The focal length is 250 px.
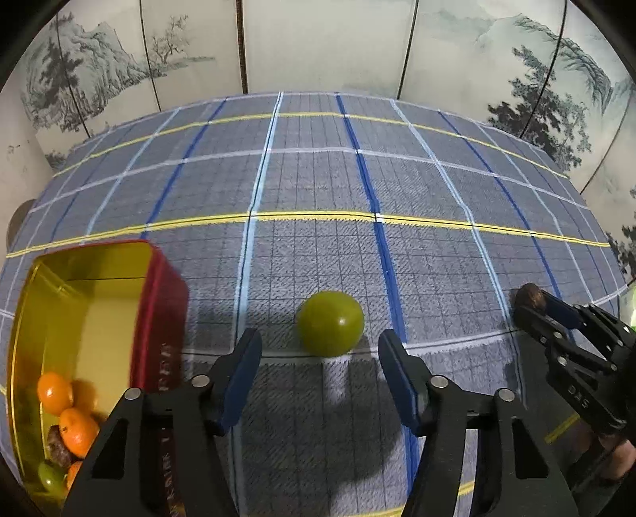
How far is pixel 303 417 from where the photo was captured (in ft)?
0.39

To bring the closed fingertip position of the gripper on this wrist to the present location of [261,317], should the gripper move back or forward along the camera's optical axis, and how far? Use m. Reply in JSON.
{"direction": "forward", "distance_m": 0.019}

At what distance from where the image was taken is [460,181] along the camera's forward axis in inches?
9.60

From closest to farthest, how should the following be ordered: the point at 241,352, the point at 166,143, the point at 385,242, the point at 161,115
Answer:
1. the point at 241,352
2. the point at 385,242
3. the point at 166,143
4. the point at 161,115

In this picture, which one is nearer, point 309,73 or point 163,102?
point 309,73

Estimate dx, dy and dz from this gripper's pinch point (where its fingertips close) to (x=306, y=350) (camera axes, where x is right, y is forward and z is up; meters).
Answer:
(-0.007, 0.010, -0.014)

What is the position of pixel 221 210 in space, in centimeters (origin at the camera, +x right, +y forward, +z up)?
(-8.5, 19.7, 5.1)

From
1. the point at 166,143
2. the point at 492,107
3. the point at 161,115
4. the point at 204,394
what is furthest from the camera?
the point at 492,107

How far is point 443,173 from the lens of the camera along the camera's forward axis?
0.25m

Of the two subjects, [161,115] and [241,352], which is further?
[161,115]

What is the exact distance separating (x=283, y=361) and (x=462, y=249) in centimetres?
17.3

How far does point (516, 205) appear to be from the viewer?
23.6 centimetres

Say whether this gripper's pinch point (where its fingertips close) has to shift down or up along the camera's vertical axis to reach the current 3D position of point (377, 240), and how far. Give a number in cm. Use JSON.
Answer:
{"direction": "up", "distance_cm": 5.7}

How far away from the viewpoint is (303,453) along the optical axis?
108mm

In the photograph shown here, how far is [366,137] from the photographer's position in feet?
0.91

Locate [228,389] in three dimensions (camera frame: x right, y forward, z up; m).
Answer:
(-0.030, 0.069, -0.040)

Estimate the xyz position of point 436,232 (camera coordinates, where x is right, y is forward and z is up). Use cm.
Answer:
(10.4, 19.6, 3.2)

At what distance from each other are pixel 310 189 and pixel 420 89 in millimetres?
715

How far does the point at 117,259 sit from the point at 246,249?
0.10 m

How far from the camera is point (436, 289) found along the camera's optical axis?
6.54 inches

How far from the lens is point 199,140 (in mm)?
266

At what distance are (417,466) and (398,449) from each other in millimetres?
19

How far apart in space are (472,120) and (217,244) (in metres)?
0.57

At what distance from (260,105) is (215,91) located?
0.51 meters

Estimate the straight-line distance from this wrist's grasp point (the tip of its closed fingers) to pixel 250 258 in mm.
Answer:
77

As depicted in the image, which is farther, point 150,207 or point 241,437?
point 150,207

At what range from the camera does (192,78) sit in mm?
578
